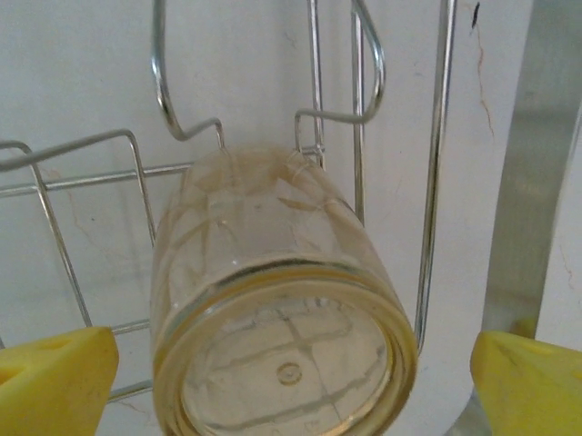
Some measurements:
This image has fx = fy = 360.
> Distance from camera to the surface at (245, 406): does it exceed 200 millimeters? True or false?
False
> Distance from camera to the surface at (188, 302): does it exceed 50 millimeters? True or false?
True
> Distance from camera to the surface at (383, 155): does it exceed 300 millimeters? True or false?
False
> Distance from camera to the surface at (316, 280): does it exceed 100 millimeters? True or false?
False
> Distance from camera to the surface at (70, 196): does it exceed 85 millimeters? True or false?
True
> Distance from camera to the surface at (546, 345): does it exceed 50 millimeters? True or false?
True
